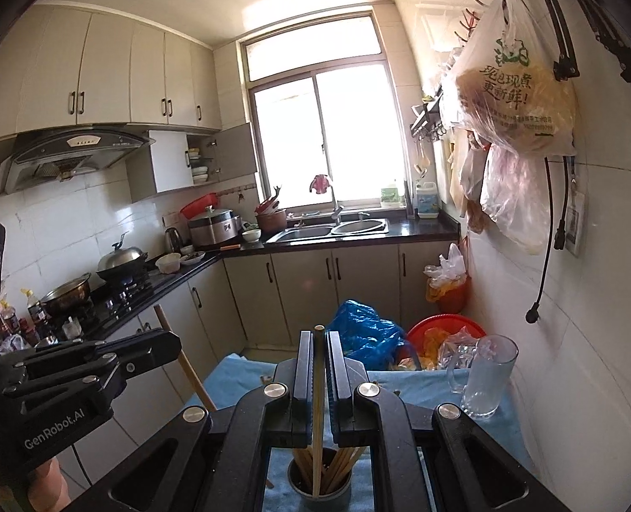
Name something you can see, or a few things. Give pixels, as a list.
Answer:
- bright window (324, 140)

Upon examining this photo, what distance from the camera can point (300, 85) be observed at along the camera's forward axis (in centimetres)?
175.0

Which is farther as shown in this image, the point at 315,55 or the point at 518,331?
the point at 315,55

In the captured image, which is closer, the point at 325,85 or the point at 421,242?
the point at 421,242

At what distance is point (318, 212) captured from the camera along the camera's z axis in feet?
6.673

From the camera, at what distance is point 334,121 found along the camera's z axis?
1.787 metres

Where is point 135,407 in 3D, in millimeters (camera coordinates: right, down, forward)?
(-820, 668, 812)

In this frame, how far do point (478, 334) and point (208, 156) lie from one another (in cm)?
223.5

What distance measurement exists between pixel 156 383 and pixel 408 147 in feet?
6.737

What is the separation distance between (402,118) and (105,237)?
6.955 ft

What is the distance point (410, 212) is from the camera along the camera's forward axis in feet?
5.575

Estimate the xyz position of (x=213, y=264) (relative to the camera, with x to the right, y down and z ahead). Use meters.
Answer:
(-0.636, 0.050, 1.536)

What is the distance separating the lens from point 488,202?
483mm

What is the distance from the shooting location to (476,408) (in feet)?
1.142

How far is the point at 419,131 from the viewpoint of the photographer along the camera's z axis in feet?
4.551

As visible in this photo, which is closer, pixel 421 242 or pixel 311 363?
pixel 311 363

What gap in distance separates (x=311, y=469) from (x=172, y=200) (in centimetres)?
208.0

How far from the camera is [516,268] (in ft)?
1.920
